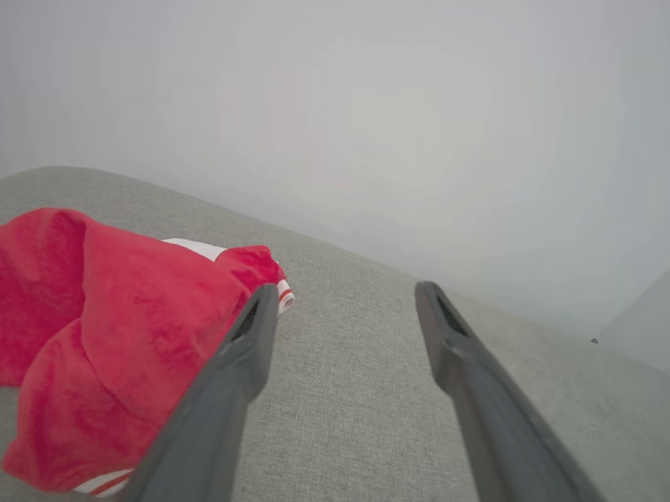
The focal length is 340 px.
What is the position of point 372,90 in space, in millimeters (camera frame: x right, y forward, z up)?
(55, 495, 236)

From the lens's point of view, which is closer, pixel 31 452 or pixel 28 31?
pixel 31 452

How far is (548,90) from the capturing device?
0.493 metres

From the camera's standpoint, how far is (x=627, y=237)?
633mm

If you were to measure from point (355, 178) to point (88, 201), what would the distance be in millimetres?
365

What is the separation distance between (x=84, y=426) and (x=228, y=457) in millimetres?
138

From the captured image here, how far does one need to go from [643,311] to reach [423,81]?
28.04 inches

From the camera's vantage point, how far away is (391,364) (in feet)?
1.015

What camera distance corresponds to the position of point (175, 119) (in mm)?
525

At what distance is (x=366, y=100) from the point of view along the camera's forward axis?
1.650ft

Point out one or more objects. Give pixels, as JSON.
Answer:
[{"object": "garment", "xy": [78, 314]}]

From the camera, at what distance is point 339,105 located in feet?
1.668

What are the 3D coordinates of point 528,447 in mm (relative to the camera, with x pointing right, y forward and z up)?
(33, 57, -33)

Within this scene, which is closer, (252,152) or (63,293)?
(63,293)

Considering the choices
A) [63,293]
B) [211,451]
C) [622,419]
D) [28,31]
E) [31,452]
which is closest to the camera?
[211,451]

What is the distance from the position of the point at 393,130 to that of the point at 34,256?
46.4 centimetres

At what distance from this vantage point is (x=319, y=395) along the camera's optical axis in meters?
0.260

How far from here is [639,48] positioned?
0.461 metres
